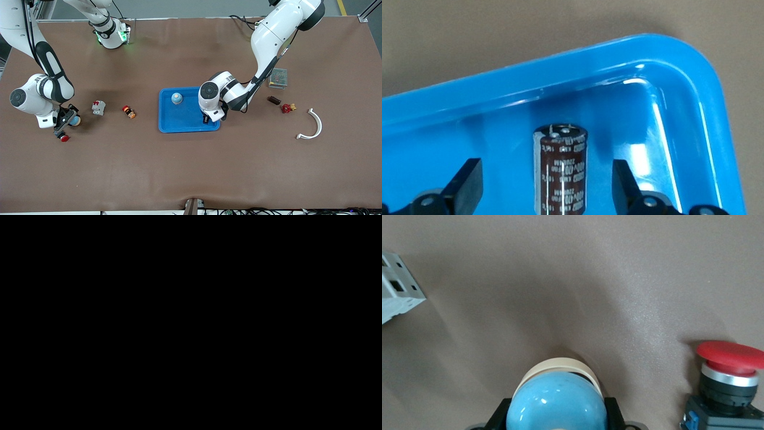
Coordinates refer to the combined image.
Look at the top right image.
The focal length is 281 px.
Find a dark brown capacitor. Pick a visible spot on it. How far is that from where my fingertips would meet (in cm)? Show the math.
Where the fingertips would meet: pixel (546, 179), depth ≈ 16.4 cm
Dark brown capacitor: pixel (563, 176), depth ≈ 14.4 cm
Ahead = object depth − fingertip depth = 14.4 − 16.4 = -2.0 cm
Right of the fingertips ≈ 1.0 cm
Down from the fingertips ≈ -0.9 cm
Distance = √(ahead² + right² + down²) = √((-2.0)² + 1.0² + (-0.9)²) = 2.4 cm
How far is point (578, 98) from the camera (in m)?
0.17
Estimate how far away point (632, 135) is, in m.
0.17
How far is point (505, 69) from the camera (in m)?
0.14
